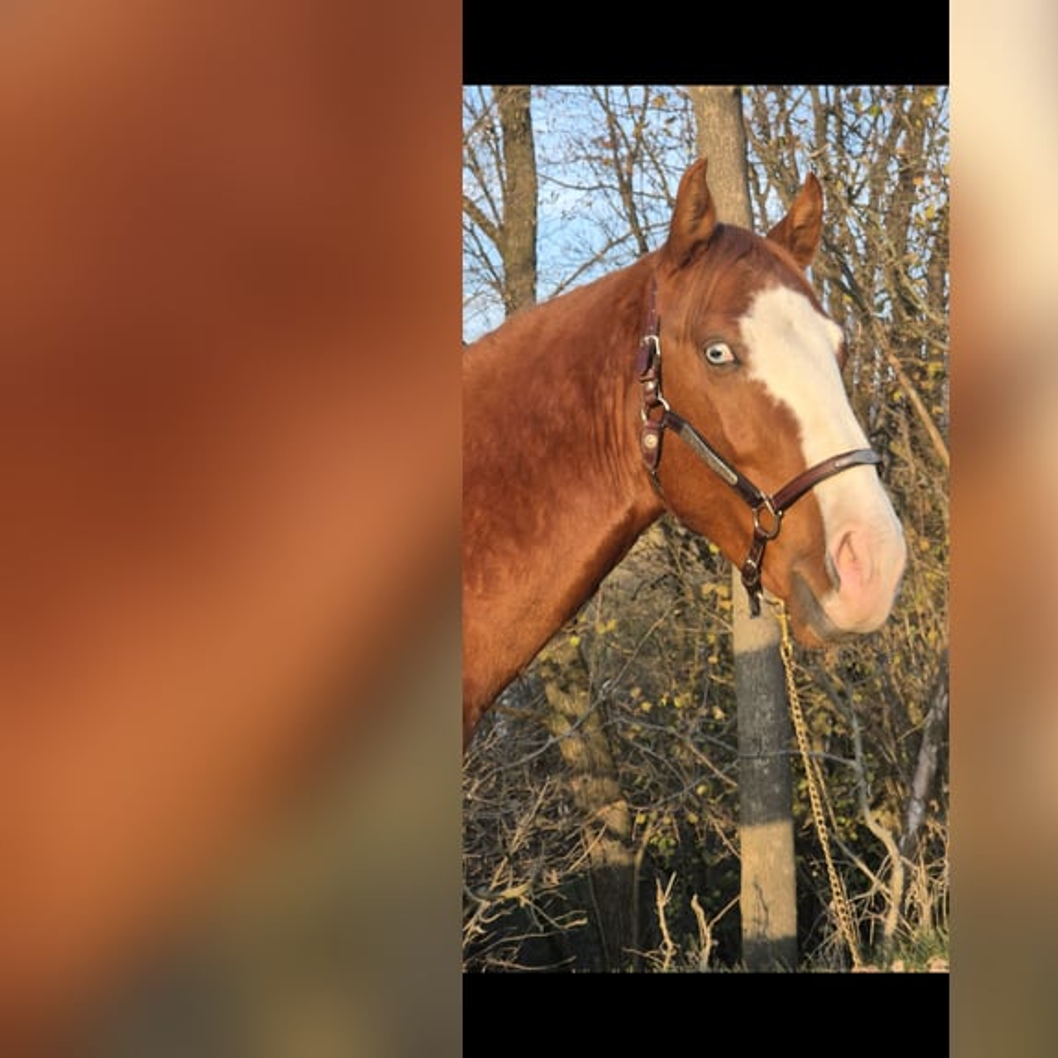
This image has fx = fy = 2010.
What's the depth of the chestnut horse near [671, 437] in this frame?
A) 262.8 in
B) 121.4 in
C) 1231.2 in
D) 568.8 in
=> B
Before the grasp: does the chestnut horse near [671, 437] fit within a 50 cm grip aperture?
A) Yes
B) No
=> B
